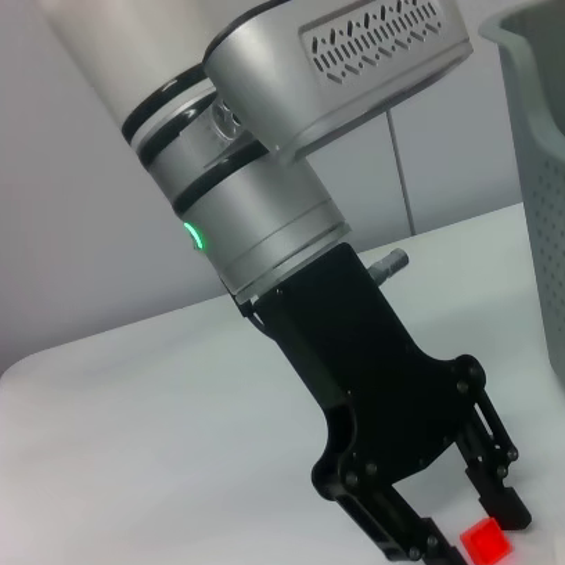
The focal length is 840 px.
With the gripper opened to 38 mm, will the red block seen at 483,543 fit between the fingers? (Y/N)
Y.
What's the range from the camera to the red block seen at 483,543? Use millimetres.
368
